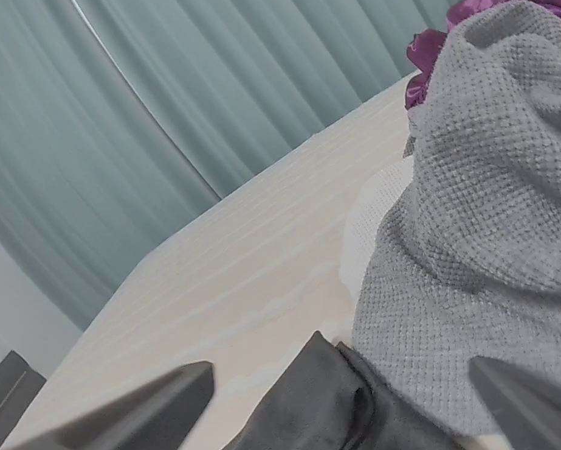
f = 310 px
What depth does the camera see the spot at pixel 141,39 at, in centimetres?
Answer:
About 121.9 cm.
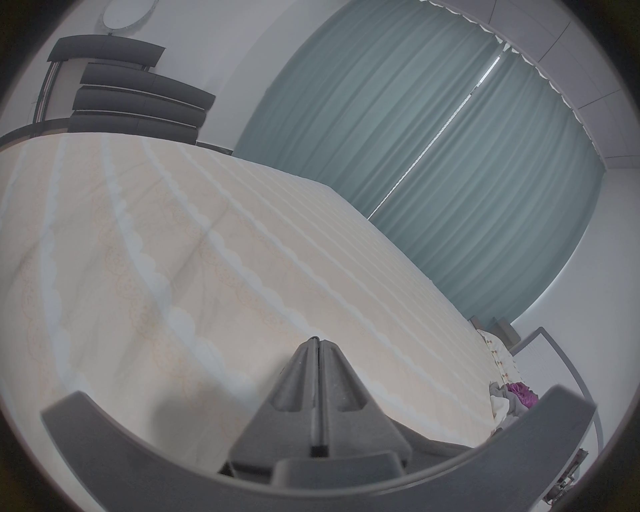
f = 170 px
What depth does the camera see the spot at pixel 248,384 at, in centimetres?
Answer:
About 8.8 cm.
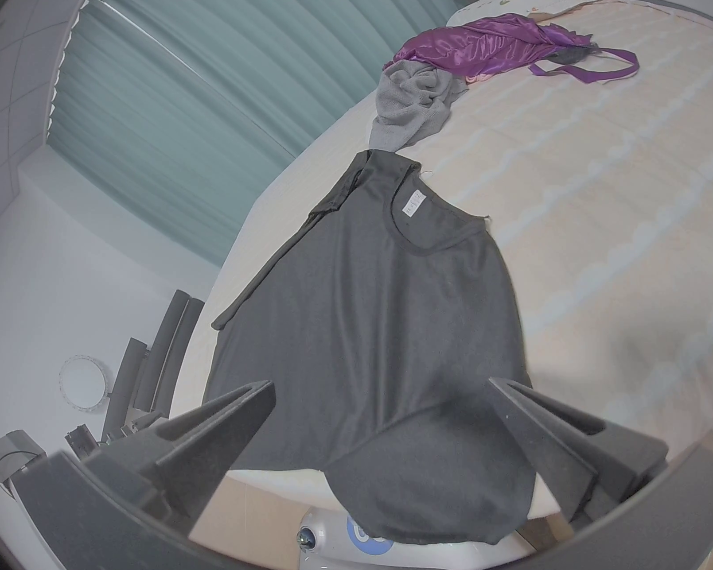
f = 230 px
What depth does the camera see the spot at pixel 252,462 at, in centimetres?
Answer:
About 24.8 cm.
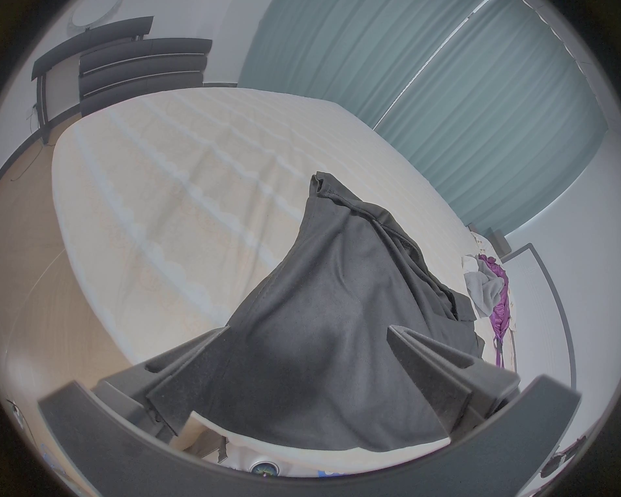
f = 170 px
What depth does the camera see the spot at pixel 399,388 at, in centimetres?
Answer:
About 15.5 cm.
